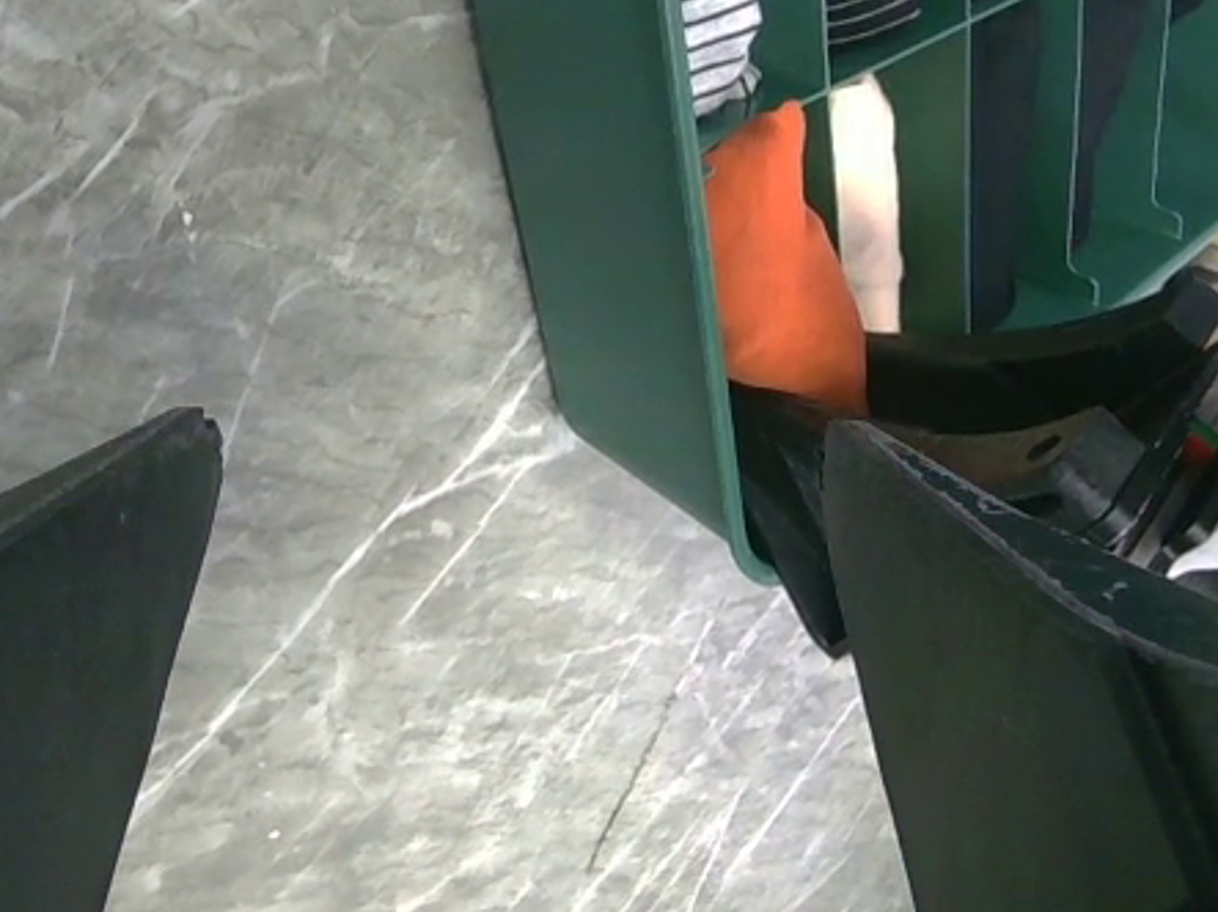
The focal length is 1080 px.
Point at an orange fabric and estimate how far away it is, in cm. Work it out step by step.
Location: (793, 331)
Opposite edges: (757, 118), (803, 397)
Size in the image = √((803 − 757)² + (397 − 118)²) = 283 px
Physical size ≈ 7.0 cm
Distance = focal length × physical size / size in the image = 1080 × 7.0 / 283 = 26.7 cm
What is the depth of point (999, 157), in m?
0.335
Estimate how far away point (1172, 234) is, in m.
0.397
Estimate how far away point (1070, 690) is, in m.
0.078
